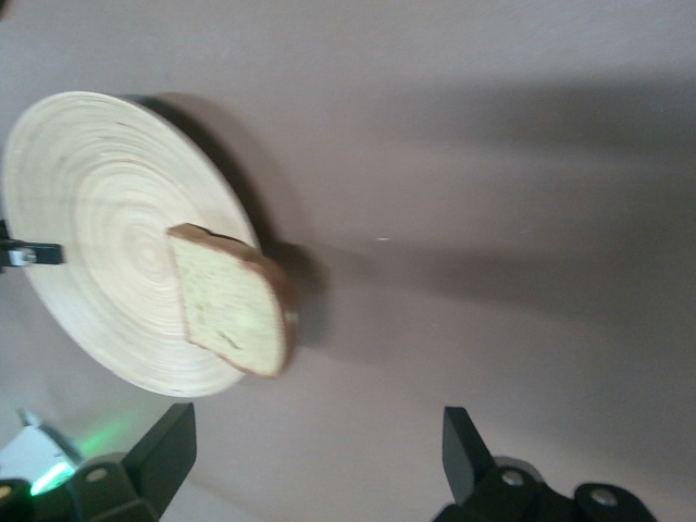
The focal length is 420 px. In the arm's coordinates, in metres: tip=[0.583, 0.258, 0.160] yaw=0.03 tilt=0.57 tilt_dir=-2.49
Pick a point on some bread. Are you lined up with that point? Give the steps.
Bread: at (237, 296)
Going straight down, the gripper lands at: (439, 259)
Error right in the image ~ -0.126 m
Error up in the image ~ -0.024 m
Image right, in the arm's axes = (cos(yaw), sin(yaw)) = (cos(0.03), sin(0.03)) = (1.000, 0.030)
Image up, in the arm's axes = (-sin(yaw), cos(yaw)) = (-0.030, 1.000)
Move = error right * image right + error up * image up = -0.126 * (1.000, 0.030) + (-0.024) * (-0.030, 1.000) = (-0.125, -0.028) m
Target = tip + move = (0.583, 0.258) + (-0.125, -0.028) = (0.458, 0.230) m
Length of the move = sqrt((-0.125)**2 + (-0.028)**2) = 0.128 m
Lined up (within 0.02 m)? 0.128 >= 0.02, so no
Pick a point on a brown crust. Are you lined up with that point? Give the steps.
Brown crust: at (255, 260)
Going straight down, the gripper lands at: (439, 259)
Error right in the image ~ -0.111 m
Error up in the image ~ 0.004 m
Image right, in the arm's axes = (cos(yaw), sin(yaw)) = (cos(0.03), sin(0.03)) = (1.000, 0.030)
Image up, in the arm's axes = (-sin(yaw), cos(yaw)) = (-0.030, 1.000)
Move = error right * image right + error up * image up = -0.111 * (1.000, 0.030) + 0.004 * (-0.030, 1.000) = (-0.111, 0.001) m
Target = tip + move = (0.583, 0.258) + (-0.111, 0.001) = (0.472, 0.259) m
Length of the move = sqrt((-0.111)**2 + 0.001**2) = 0.111 m
Lined up (within 0.02 m)? 0.111 >= 0.02, so no
